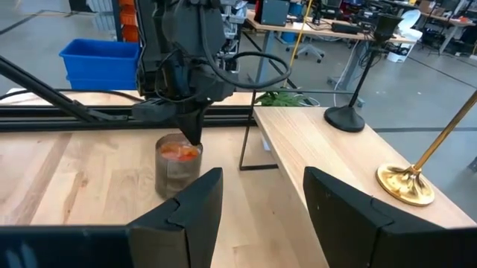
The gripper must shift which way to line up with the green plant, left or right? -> right
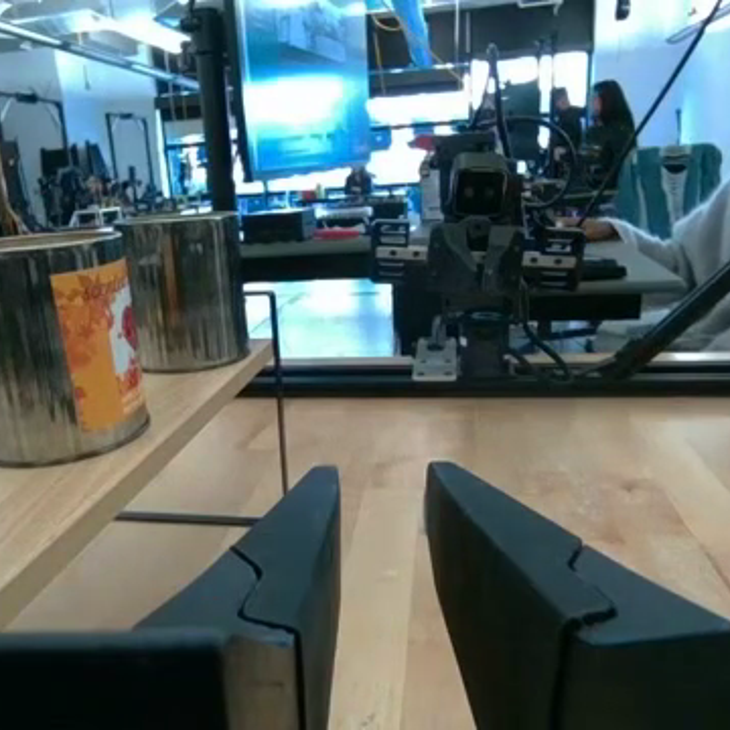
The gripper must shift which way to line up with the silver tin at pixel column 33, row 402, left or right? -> left
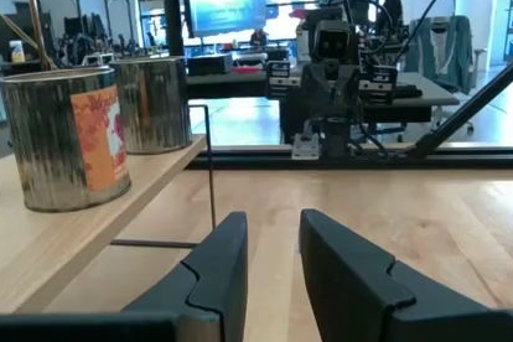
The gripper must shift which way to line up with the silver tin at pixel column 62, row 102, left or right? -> left
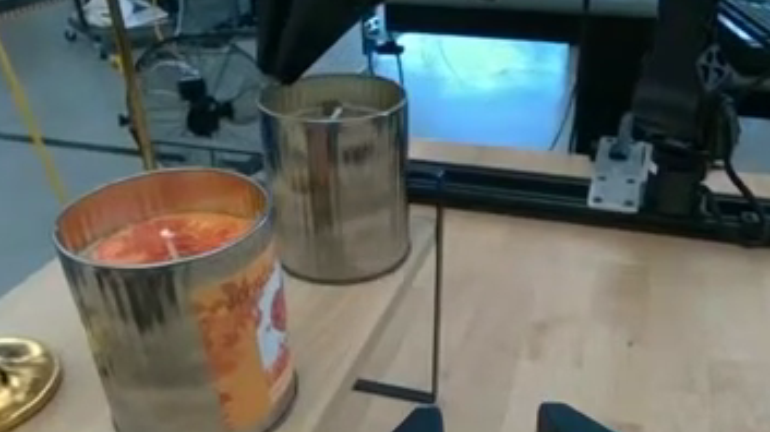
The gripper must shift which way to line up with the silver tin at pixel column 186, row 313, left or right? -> left
